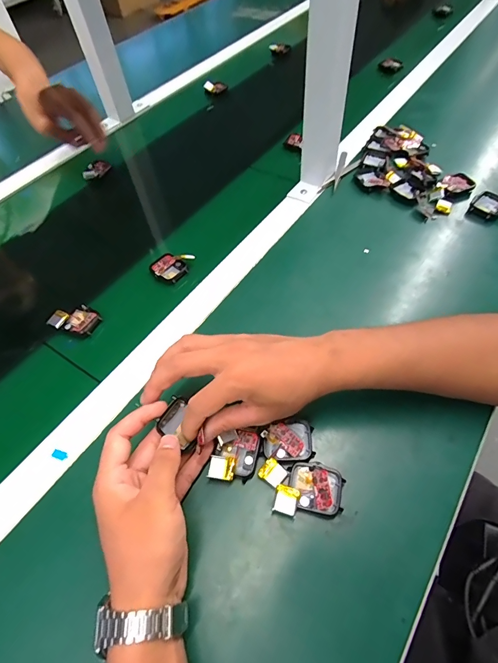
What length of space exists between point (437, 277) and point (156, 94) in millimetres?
639

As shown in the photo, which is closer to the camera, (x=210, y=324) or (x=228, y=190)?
(x=210, y=324)

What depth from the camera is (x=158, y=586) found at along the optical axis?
0.223m

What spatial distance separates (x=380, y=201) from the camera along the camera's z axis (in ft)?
1.665

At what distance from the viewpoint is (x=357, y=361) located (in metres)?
0.295

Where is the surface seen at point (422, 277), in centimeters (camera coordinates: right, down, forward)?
(20.7, -6.5, 42.8)

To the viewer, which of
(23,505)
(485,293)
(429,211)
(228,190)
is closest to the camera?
(23,505)

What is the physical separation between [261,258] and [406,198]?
22.8cm

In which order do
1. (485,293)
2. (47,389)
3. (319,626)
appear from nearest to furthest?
(319,626)
(485,293)
(47,389)

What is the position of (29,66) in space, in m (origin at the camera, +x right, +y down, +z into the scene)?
(-0.355, -0.430, 0.581)

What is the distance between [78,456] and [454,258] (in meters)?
0.472

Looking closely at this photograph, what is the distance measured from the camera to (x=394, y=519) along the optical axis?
11.70 inches

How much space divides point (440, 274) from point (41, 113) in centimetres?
58.9

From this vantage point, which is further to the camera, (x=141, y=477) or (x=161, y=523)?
(x=141, y=477)

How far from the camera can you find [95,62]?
612 millimetres

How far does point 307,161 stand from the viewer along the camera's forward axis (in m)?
0.516

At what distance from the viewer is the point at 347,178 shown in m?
0.533

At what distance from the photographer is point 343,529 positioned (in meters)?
0.293

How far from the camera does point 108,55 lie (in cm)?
60.8

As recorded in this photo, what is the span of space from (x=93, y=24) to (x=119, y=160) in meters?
0.263

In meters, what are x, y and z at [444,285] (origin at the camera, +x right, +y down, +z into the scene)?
(0.230, -0.054, 0.421)

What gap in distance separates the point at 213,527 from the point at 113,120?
0.724 metres

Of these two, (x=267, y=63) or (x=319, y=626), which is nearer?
(x=319, y=626)
